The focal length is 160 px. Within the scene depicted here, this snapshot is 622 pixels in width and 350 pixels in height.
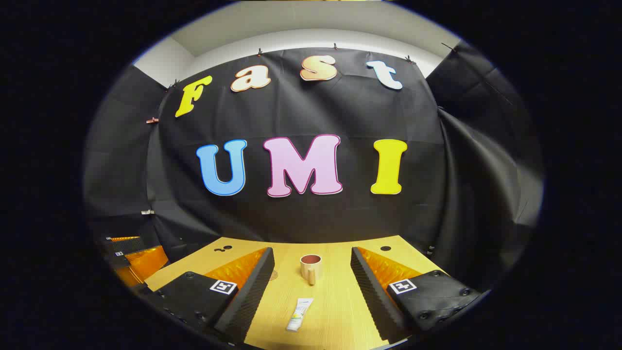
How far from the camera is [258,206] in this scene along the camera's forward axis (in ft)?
2.545

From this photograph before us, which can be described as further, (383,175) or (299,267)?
(383,175)

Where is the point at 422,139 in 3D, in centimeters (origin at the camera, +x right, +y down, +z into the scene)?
(61.4, -25.1, 68.4)

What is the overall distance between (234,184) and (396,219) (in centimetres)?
89.9

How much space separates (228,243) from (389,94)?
1355 mm

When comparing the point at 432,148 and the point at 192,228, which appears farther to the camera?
the point at 192,228

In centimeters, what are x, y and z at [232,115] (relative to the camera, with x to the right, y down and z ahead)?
(-42.4, -38.6, 69.4)

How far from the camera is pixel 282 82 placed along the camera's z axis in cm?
66.5

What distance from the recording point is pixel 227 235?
82.6 centimetres

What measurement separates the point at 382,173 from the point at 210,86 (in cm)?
116.4

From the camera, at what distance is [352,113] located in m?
0.683

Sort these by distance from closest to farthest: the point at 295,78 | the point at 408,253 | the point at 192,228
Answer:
the point at 408,253 → the point at 295,78 → the point at 192,228

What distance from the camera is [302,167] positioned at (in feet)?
2.372

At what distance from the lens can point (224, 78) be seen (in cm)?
65.0

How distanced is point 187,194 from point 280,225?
634 mm

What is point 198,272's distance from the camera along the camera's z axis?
40.9 cm

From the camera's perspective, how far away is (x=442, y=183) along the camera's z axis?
0.704 m
